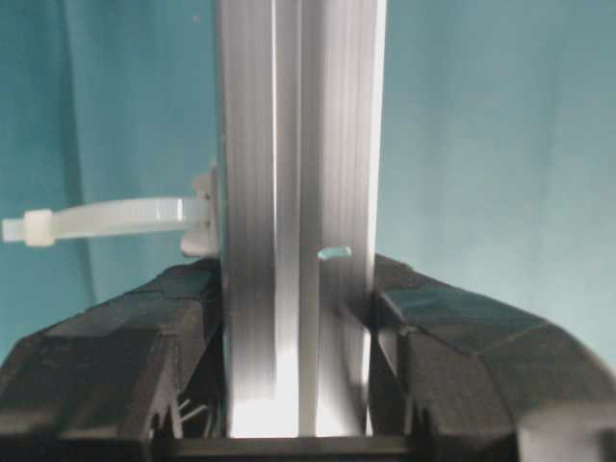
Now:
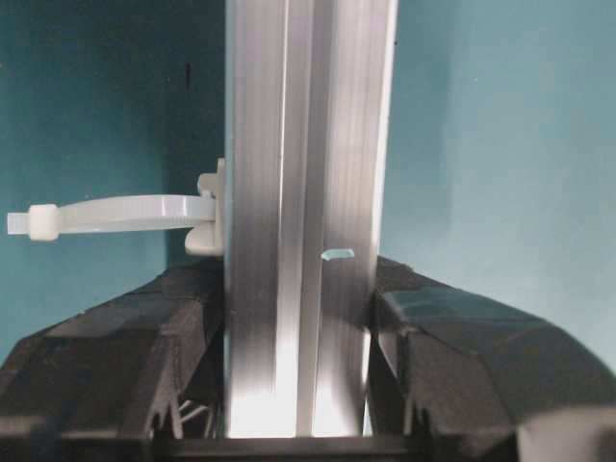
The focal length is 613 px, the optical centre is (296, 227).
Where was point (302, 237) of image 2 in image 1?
moved
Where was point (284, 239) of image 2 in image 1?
moved
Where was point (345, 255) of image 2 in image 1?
moved
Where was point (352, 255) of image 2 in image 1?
moved
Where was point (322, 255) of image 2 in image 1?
moved
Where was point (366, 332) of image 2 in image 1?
moved
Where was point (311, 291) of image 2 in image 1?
moved
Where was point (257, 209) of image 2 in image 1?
moved
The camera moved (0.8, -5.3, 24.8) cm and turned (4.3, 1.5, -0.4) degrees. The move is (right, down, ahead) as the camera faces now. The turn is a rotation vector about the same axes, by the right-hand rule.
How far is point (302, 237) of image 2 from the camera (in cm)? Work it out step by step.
Match in image 1: it moved, so can't triangulate
Estimated depth ≈ 11.5 cm
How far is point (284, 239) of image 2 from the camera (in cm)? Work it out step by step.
Match in image 1: it moved, so can't triangulate
Estimated depth ≈ 11.4 cm
